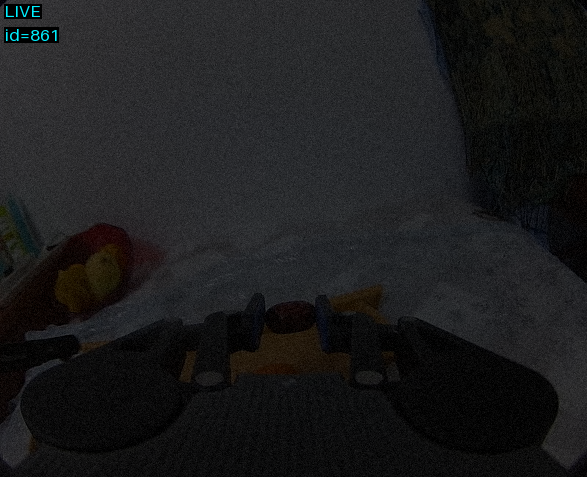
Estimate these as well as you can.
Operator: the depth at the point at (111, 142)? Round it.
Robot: roughly 47 centimetres
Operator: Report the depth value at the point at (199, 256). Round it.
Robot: roughly 51 centimetres
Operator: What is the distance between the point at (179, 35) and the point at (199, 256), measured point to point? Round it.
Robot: roughly 44 centimetres
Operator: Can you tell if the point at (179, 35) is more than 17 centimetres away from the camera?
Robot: yep
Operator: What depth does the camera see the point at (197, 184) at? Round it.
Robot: roughly 52 centimetres
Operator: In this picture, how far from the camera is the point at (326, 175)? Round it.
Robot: roughly 52 centimetres
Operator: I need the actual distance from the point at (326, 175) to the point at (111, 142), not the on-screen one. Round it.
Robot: roughly 47 centimetres
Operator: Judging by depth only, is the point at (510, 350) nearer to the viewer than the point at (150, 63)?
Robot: yep
